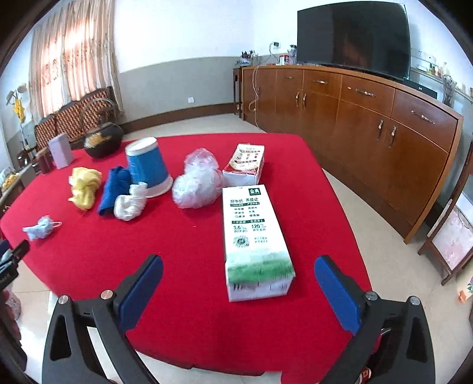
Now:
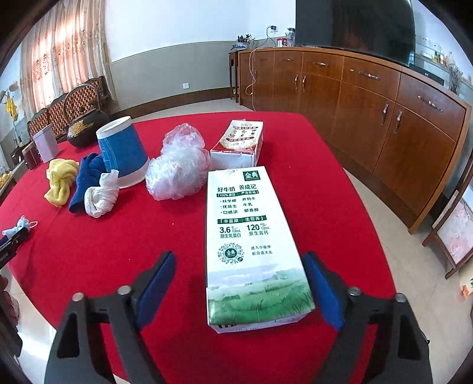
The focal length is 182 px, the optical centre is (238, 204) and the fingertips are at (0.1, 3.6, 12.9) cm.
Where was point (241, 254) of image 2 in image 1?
[248, 242]
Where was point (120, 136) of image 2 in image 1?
[148, 155]
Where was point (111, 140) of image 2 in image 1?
[141, 158]
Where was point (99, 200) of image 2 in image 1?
[130, 206]
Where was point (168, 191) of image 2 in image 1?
[192, 202]
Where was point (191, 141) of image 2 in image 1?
[208, 163]
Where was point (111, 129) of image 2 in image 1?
[140, 149]
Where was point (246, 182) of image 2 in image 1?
[250, 196]
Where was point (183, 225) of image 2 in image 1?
[202, 227]
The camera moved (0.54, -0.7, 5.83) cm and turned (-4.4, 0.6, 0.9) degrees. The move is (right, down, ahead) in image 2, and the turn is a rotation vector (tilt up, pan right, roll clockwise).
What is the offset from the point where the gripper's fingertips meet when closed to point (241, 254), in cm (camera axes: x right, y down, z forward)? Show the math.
Same point in image 1: (248, 242)
Lens distortion: small
Without the rotation = (248, 242) rotated by (4.4, -0.6, -0.9) degrees = (246, 227)
Disparity in y = 227 − 254 = -27 px
Pixels from centre = 227 − 204 = 23 px
Depth = (focal length × move down − pixels from centre × move ahead) ÷ disparity = (182 × (-0.7) − 23 × 5.83) ÷ (-27) = (-127.4 − 134.09) ÷ (-27) = -261.49 ÷ (-27) = 9.7 cm
Right of the camera = (x − centre x) × depth ÷ focal length = (241 − 238) × 9.7 ÷ 182 = 0.2 cm
Down from the camera = (y − centre y) × depth ÷ focal length = (254 − 204) × 9.7 ÷ 182 = 2.7 cm
From the fingertips = (right, down, depth) − fingertips = (0.2, 2.7, 9.7) − (0.1, 3.6, 12.9) = (0.1, -0.9, -3.2) cm
Between the fingers? maybe
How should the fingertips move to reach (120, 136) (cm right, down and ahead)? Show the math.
Same point in image 1: (148, 155)
Lens distortion: too large to triangulate
Depth ≈ 17.6 cm
Right of the camera ≈ -14.4 cm
Down from the camera ≈ -8.2 cm
From the fingertips = (right, down, depth) − fingertips = (-14.4, -8.2, 17.6) − (0.1, 3.6, 12.9) = (-14.5, -11.8, 4.7) cm
Between the fingers? no
